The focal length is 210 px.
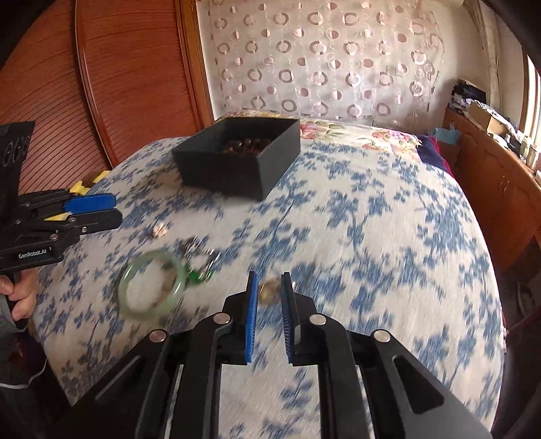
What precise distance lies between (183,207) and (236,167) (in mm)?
85

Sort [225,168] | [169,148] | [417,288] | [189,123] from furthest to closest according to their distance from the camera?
[189,123] > [169,148] > [225,168] > [417,288]

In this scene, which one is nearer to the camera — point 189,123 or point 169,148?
point 169,148

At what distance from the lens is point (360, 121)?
1711 millimetres

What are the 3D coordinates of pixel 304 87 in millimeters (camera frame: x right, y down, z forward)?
(336, -1356, 1658)

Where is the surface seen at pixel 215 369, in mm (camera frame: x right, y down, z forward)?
(-17, 45, 54)

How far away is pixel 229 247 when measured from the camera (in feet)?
0.614

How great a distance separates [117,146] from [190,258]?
0.955m

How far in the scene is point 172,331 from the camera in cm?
13.3

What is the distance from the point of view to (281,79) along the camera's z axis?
1659 millimetres

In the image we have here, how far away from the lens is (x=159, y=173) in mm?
311

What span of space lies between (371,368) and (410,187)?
9.93 inches

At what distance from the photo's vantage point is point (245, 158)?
7.63 inches

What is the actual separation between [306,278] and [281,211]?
8.1 centimetres

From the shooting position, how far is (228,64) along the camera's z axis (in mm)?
1655

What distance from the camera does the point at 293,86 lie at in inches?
66.13

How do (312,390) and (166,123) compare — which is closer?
(312,390)

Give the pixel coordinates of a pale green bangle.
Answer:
(154, 283)
